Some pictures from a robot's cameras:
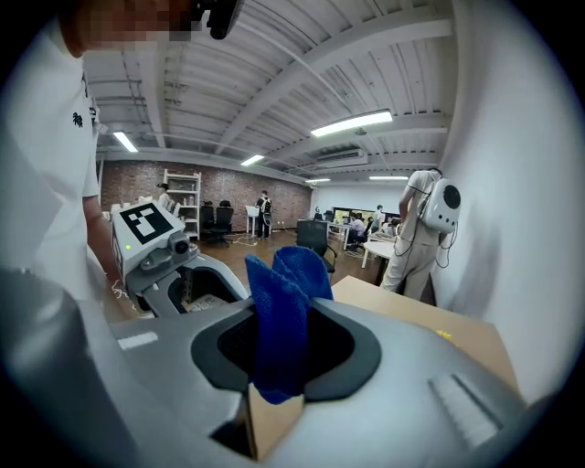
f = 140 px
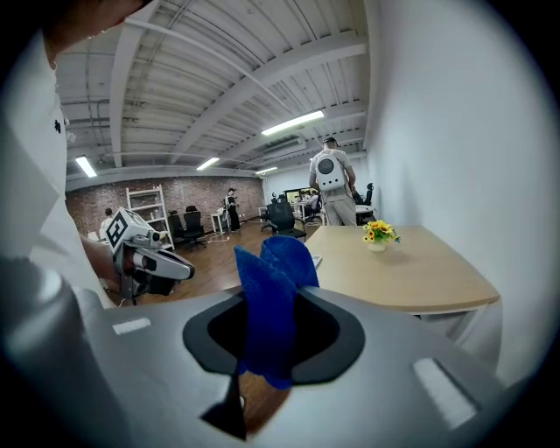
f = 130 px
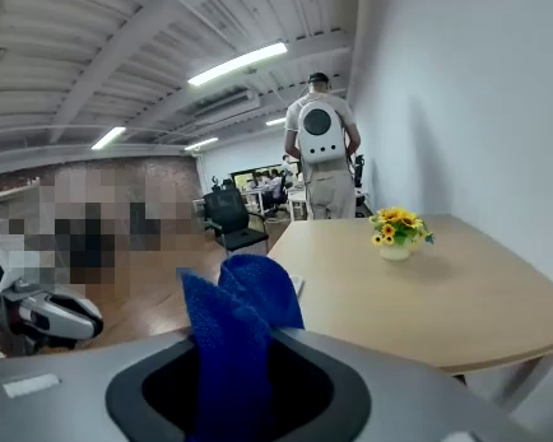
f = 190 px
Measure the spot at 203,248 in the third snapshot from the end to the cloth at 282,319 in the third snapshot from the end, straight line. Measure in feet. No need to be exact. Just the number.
12
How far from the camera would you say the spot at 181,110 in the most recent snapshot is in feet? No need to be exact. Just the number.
11
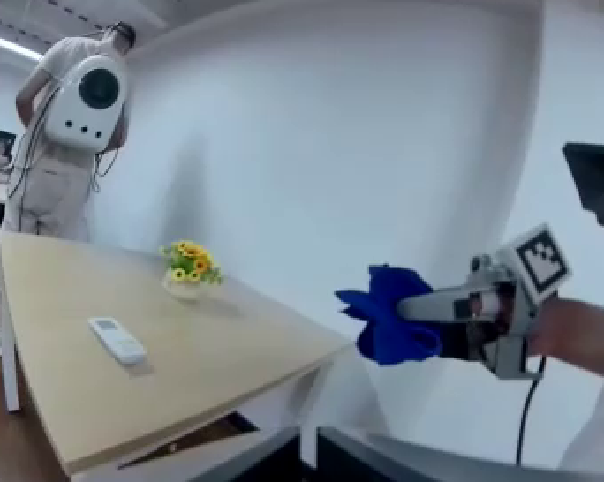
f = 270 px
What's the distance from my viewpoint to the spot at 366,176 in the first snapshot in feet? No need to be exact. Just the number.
14
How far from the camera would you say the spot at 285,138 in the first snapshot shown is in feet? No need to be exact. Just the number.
10
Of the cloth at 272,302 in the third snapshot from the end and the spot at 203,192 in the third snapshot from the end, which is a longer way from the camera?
spot at 203,192 in the third snapshot from the end
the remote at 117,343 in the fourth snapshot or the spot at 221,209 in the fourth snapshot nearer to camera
remote at 117,343 in the fourth snapshot
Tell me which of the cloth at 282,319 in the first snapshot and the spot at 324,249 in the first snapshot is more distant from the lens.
spot at 324,249 in the first snapshot
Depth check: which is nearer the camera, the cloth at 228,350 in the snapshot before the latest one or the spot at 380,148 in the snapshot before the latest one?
cloth at 228,350 in the snapshot before the latest one
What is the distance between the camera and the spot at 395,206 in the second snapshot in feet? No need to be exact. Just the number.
6
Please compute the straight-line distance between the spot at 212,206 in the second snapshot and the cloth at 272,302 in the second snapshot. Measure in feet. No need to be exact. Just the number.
18
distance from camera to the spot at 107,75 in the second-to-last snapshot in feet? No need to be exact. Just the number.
4
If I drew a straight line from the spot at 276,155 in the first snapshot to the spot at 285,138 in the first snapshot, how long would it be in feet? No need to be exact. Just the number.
3
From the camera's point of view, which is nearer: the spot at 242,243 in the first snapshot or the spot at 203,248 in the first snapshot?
spot at 203,248 in the first snapshot
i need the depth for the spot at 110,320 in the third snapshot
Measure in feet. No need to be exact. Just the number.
4
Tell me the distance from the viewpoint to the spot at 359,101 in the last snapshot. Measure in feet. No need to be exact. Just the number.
4
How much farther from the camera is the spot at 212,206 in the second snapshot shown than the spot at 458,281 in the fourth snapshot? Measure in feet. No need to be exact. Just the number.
13
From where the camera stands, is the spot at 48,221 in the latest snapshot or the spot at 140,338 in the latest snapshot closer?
spot at 140,338 in the latest snapshot
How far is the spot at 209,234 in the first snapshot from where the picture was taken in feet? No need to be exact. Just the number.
12
